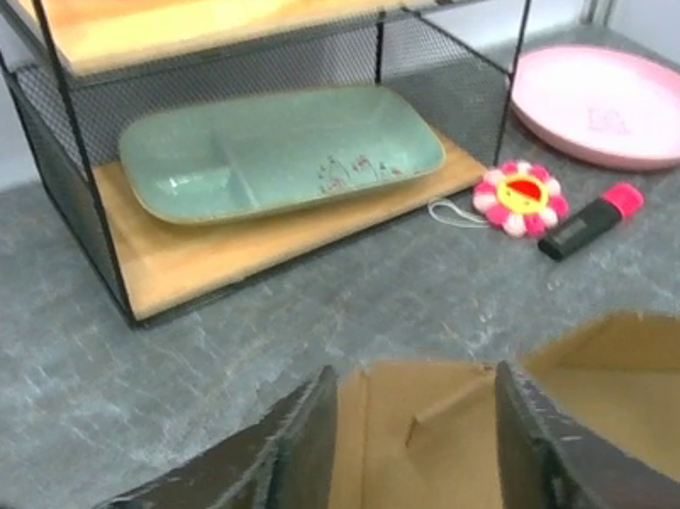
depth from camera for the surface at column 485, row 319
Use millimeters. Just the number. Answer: 423
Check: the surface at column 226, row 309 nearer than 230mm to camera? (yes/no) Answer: No.
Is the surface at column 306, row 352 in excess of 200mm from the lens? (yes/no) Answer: Yes.
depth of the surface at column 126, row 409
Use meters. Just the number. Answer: 0.370
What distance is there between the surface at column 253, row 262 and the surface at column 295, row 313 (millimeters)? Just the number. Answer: 44
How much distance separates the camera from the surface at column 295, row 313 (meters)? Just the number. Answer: 0.425
